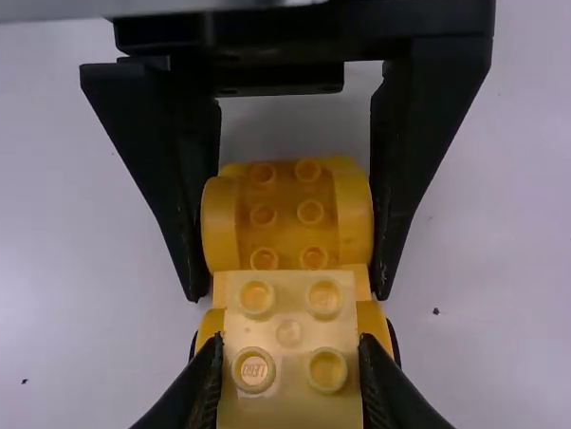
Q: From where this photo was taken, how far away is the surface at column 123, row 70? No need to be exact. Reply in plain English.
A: Approximately 9 cm.
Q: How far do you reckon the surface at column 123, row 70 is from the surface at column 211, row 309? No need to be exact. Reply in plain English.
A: ~7 cm
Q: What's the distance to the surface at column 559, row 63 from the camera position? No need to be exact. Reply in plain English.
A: Estimated at 18 cm.
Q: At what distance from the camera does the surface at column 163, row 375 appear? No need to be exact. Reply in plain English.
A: It's about 13 cm away.
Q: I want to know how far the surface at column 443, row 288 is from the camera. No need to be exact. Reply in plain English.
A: 14 cm.
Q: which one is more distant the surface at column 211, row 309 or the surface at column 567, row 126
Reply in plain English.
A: The surface at column 567, row 126 is more distant.
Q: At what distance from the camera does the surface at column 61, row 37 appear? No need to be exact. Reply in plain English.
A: It's roughly 21 cm from the lens.
